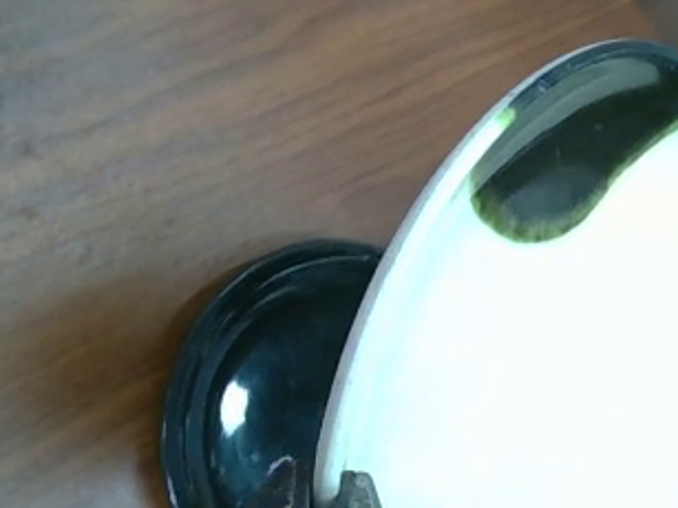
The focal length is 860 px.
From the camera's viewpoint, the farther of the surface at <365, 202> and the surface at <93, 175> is the surface at <365, 202>.
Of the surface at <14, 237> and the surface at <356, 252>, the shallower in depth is the surface at <14, 237>.
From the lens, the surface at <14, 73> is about 31cm away.
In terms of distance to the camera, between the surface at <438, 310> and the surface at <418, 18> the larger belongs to the surface at <418, 18>.
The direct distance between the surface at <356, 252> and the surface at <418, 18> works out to 12cm.
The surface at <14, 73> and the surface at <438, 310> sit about 21cm from each other.
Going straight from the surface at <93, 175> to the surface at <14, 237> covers 4cm.
